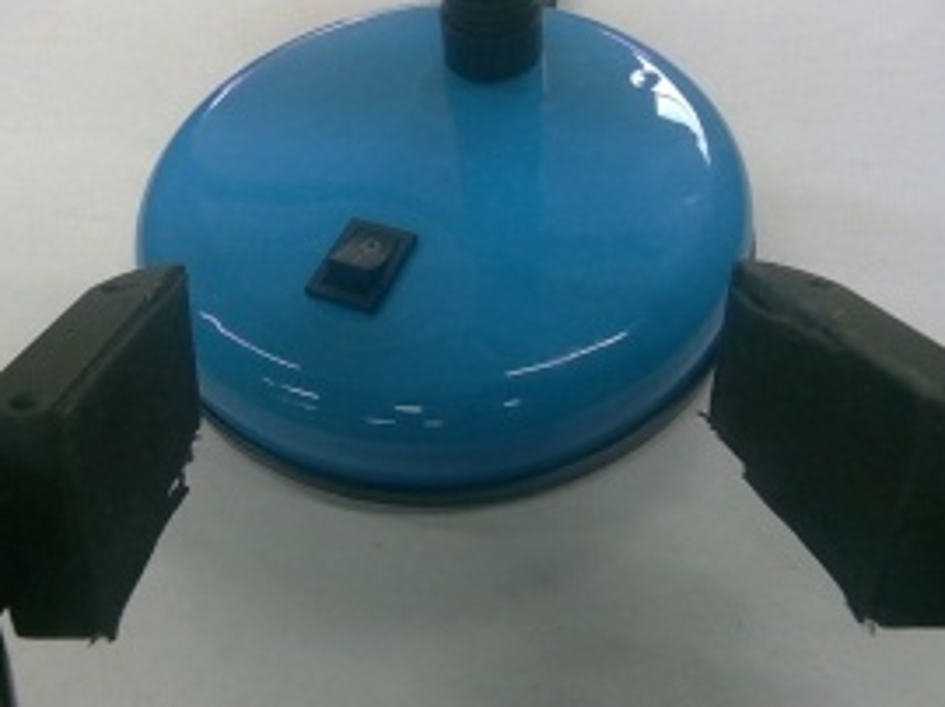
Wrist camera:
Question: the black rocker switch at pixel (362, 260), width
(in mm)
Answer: 14

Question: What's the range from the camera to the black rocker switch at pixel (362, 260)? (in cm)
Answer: 15.4

